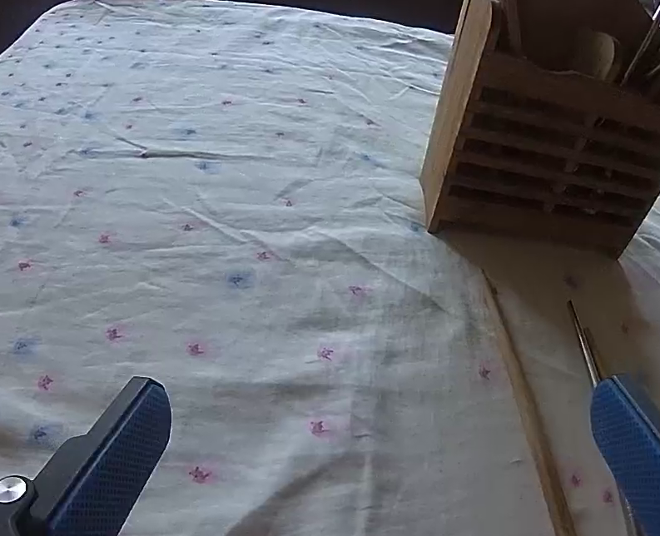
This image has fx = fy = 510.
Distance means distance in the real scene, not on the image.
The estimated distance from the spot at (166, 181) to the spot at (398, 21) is 117.3 centimetres.
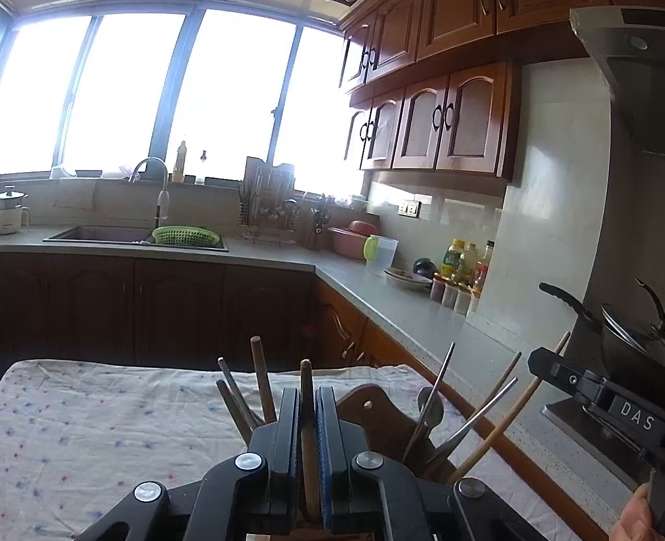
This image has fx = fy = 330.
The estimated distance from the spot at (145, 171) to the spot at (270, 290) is 97.6 centimetres.
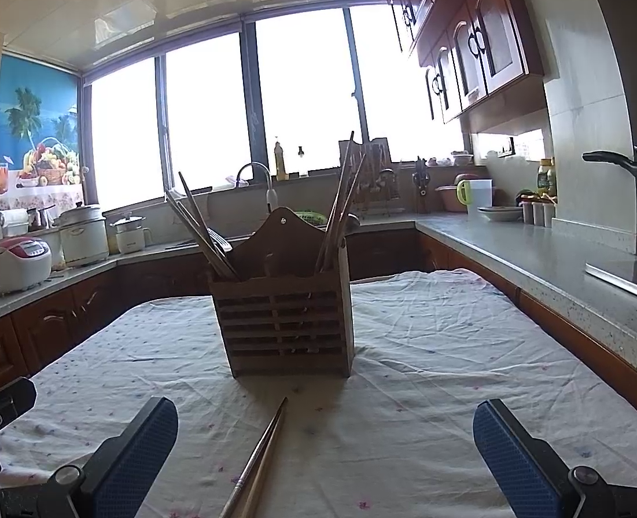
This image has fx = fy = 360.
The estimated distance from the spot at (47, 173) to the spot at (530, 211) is 263.5 centimetres.
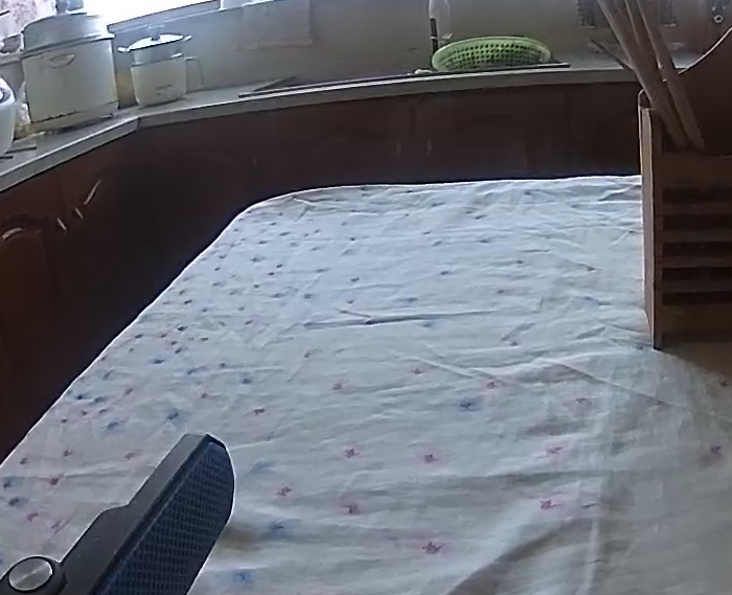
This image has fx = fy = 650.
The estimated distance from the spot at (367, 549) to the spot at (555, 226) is 38.7 centimetres.
